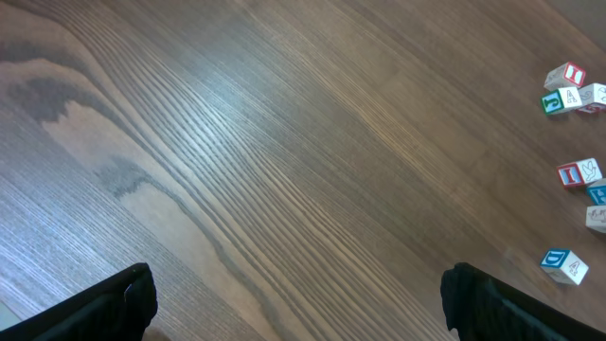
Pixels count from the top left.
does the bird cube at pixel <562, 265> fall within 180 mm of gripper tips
No.
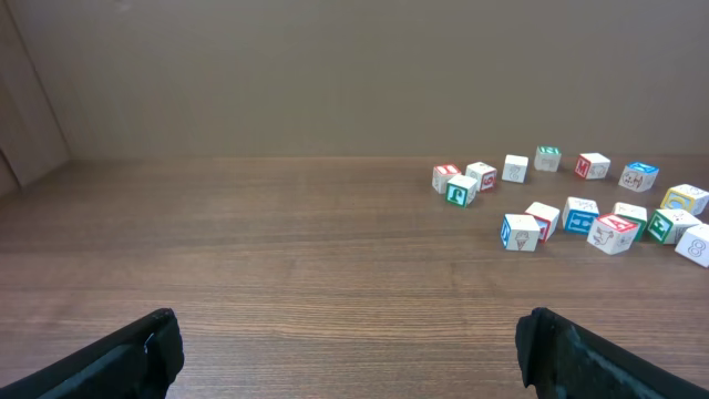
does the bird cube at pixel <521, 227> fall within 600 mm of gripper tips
Yes.
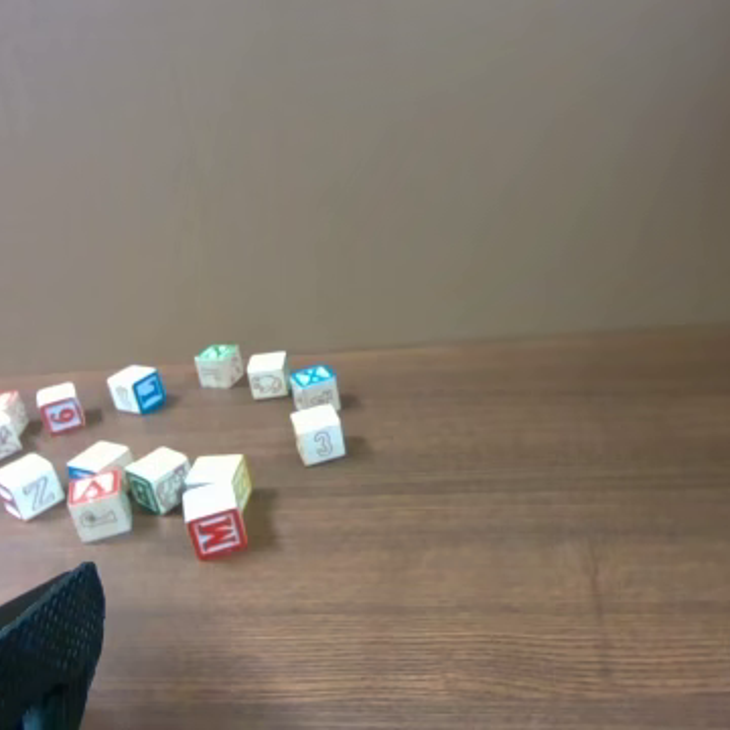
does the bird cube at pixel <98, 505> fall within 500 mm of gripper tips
Yes.
